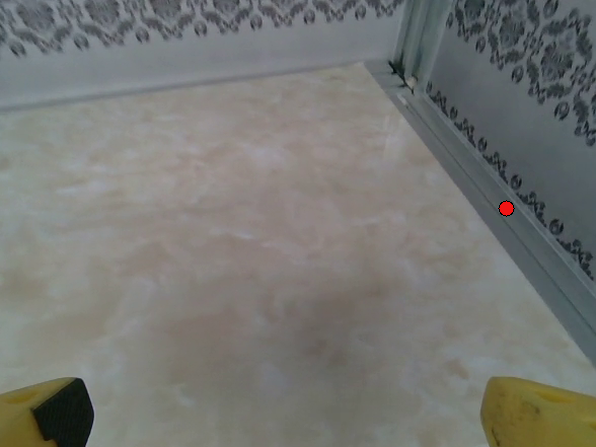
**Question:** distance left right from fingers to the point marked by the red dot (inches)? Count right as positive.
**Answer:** 7.7

